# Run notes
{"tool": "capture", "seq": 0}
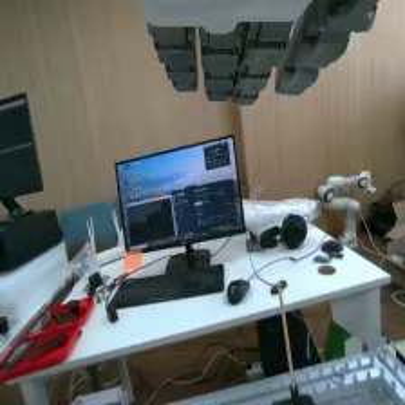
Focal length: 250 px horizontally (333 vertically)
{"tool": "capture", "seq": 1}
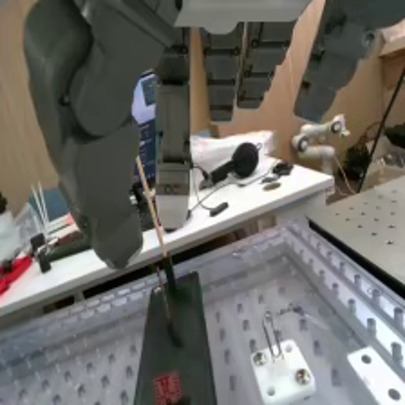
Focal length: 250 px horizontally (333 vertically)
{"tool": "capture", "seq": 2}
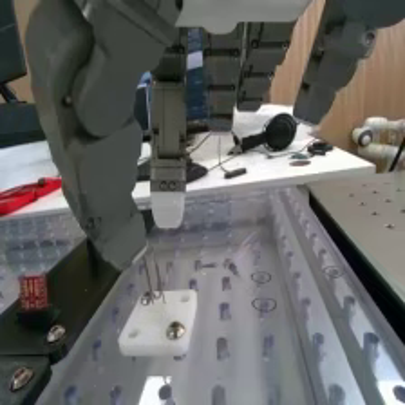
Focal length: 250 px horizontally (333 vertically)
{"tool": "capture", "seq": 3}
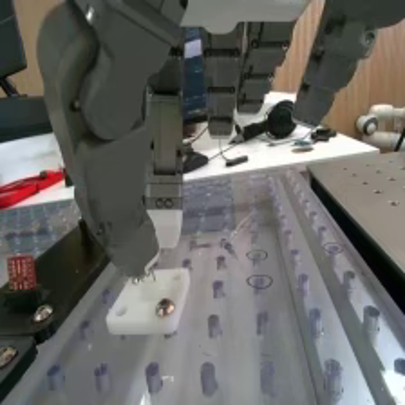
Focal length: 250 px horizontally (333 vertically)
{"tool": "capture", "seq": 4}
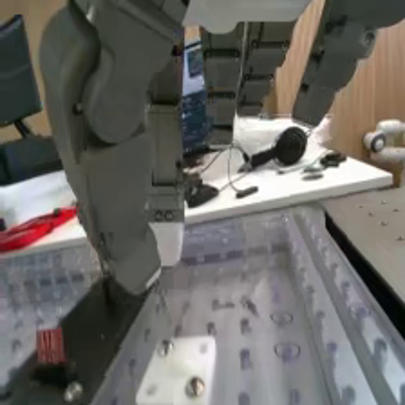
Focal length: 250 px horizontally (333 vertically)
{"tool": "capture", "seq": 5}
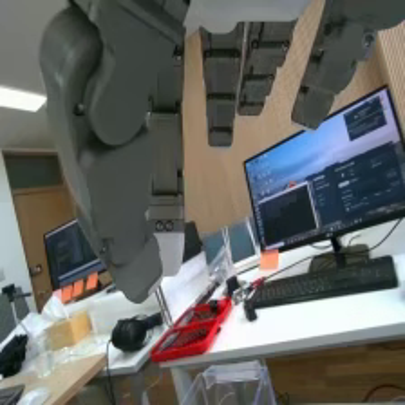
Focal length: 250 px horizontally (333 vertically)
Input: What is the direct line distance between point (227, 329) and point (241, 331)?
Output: About 6 centimeters.
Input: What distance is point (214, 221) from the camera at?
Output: 287 centimeters.
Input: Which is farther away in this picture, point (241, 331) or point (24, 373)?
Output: It would be point (24, 373).
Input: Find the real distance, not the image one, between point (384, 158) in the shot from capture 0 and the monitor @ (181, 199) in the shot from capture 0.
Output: That's roughly 272 centimeters.
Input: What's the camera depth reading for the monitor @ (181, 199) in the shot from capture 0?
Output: Its depth is about 107 centimeters.
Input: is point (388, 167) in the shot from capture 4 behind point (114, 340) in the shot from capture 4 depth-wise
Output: Yes.
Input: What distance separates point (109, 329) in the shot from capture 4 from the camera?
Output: Around 19 centimeters.
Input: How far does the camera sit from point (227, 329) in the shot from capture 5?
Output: Approximately 77 centimeters.
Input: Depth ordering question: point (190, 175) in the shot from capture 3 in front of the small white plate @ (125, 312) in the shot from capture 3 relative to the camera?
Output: No.
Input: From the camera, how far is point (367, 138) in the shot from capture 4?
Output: Its depth is about 211 centimeters.
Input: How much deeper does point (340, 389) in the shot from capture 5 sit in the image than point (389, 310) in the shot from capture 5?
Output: About 87 centimeters.
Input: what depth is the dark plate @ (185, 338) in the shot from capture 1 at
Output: About 25 centimeters.
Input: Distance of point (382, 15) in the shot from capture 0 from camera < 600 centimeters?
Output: Yes.
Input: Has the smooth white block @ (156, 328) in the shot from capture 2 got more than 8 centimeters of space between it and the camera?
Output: Yes.
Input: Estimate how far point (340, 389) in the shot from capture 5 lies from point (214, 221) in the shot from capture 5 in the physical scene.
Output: That's roughly 173 centimeters.
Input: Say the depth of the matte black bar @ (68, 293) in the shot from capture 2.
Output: Close to 18 centimeters.
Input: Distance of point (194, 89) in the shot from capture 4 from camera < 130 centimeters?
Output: Yes.
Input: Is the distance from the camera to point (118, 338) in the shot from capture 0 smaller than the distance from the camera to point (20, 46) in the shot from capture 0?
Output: Yes.
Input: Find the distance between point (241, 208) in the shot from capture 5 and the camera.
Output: Close to 270 centimeters.
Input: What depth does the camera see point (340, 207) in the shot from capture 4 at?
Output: Approximately 30 centimeters.
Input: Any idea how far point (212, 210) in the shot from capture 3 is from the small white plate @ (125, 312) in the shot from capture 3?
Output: It's about 13 centimeters.
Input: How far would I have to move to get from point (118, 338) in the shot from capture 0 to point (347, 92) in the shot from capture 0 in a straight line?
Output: approx 283 centimeters
